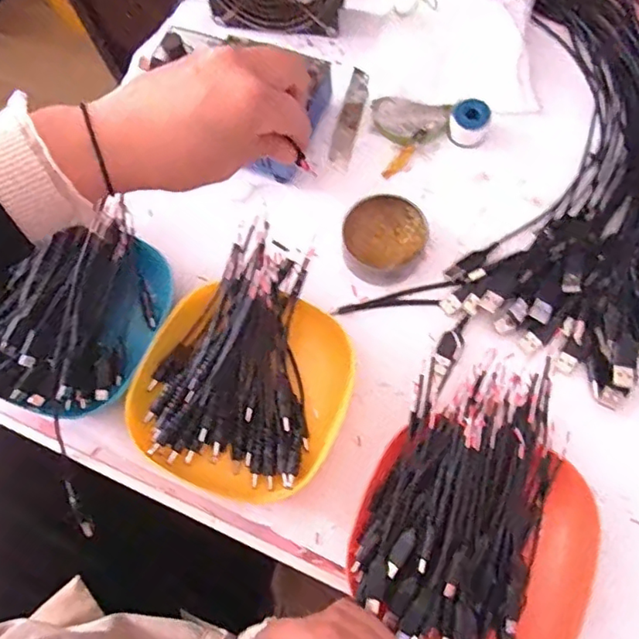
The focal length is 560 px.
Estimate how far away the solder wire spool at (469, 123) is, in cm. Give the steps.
Edges: (470, 98), (470, 148)
Real size ≈ 4.1 cm
Apparent size = 148 − 98 = 50 px
Distance = focal length × real size / apparent size = 560 × 4.1 / 50 = 45.9 cm
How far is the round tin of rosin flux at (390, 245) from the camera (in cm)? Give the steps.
Edges: (383, 194), (383, 286)
Real size ≈ 6.9 cm
Apparent size = 286 − 194 = 92 px
Distance = focal length × real size / apparent size = 560 × 6.9 / 92 = 42.0 cm
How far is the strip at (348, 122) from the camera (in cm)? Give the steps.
Edges: (363, 71), (335, 164)
Real size ≈ 8.3 cm
Apparent size = √((363 − 335)² + (164 − 71)²) = 97 px
Distance = focal length × real size / apparent size = 560 × 8.3 / 97 = 47.9 cm
